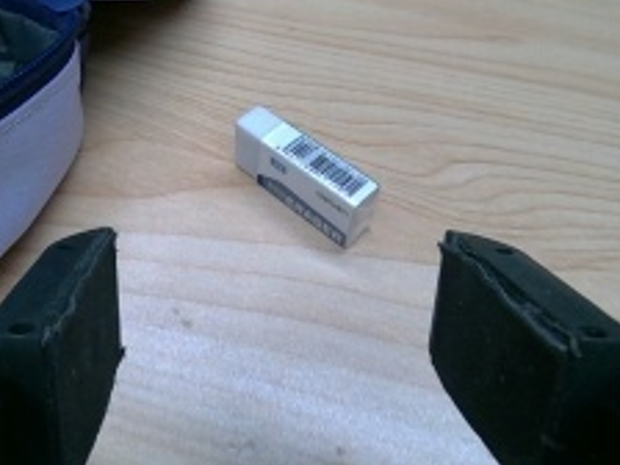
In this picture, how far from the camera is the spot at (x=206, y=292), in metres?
0.153 m, roughly.
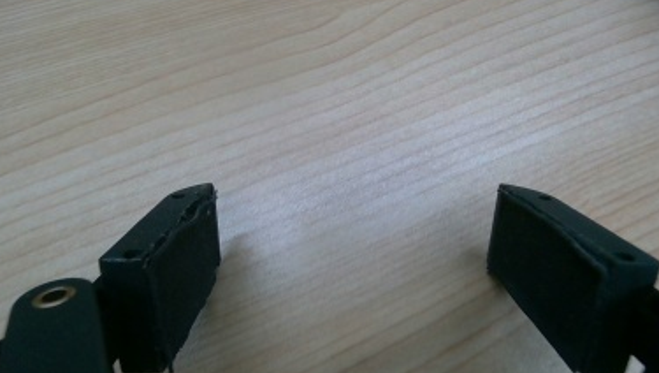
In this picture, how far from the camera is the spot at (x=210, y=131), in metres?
0.125 m, roughly.
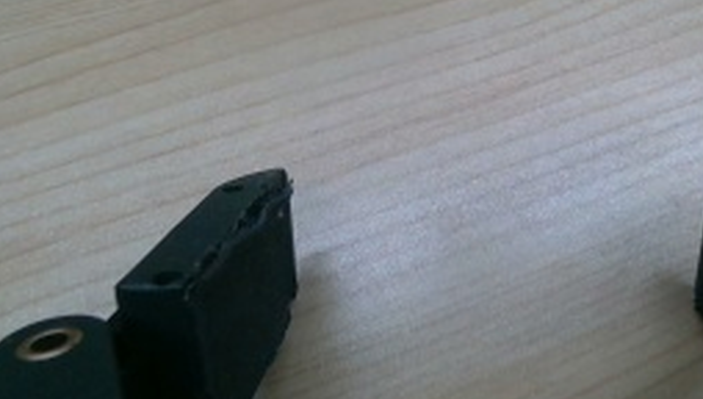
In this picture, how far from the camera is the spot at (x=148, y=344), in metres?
0.069 m, roughly.
